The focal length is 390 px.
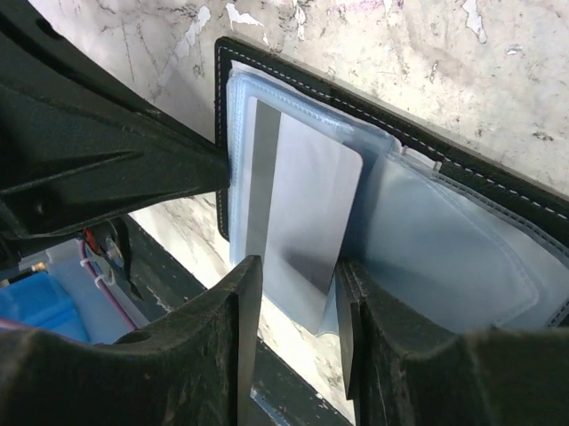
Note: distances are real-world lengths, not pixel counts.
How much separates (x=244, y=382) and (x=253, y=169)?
7.9 cm

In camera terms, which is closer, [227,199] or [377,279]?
[377,279]

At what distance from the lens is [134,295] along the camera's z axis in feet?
1.296

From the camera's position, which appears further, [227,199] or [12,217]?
[227,199]

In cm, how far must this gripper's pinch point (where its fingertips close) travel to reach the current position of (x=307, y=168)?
3.8

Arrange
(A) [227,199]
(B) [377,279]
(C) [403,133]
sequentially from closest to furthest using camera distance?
(C) [403,133], (B) [377,279], (A) [227,199]

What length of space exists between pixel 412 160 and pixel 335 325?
3.35 inches

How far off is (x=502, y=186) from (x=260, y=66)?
0.093 meters

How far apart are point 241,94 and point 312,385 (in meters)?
0.161

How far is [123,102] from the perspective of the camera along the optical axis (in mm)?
149

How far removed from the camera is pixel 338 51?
4.73 inches

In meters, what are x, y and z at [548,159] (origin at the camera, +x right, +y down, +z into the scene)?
(0.064, -0.013, 0.088)

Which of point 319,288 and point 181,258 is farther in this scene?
point 181,258

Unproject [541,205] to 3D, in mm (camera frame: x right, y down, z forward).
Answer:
(64, -2, 90)

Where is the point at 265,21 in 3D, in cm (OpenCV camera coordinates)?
(-0.7, -6.8, 13.7)

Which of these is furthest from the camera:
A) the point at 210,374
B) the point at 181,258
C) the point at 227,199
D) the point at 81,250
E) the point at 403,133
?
the point at 81,250

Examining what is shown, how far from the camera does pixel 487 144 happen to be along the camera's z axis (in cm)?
9.7

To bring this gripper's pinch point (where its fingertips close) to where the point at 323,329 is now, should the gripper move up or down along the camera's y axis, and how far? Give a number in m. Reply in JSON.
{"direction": "down", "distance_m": 0.031}

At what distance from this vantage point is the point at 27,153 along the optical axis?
0.482ft

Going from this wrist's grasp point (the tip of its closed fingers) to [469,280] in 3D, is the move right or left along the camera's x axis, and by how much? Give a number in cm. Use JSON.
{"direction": "right", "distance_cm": 4.9}

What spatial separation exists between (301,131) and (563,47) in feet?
0.245

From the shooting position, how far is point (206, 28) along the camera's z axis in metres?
0.162

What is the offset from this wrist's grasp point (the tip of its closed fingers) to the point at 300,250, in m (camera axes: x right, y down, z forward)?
(0.000, -0.004, 0.004)

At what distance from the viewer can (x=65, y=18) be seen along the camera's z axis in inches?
10.27

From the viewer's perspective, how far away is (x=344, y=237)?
139 mm

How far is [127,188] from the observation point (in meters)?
0.162

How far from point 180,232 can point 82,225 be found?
0.337ft
